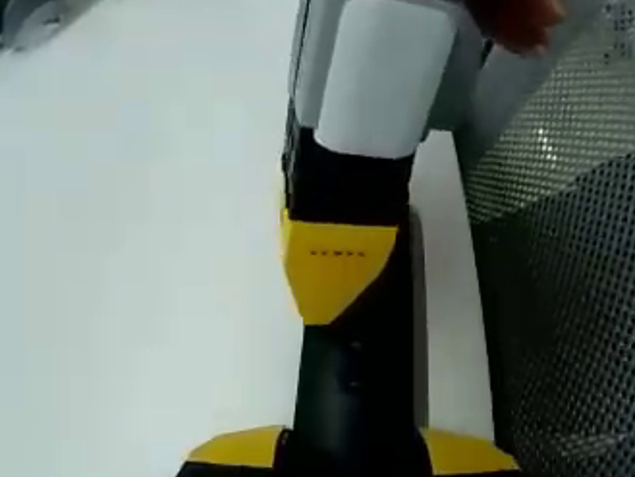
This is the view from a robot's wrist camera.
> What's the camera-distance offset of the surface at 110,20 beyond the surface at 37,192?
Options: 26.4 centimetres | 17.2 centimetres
17.2 centimetres
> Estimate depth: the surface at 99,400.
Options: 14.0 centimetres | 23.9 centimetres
14.0 centimetres
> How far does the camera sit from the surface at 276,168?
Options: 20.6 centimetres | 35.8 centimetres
20.6 centimetres
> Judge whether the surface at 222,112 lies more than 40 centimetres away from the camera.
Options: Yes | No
No
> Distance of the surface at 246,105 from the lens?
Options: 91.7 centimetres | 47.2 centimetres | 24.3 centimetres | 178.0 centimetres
24.3 centimetres
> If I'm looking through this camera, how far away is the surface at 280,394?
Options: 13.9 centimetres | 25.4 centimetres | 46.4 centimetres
13.9 centimetres
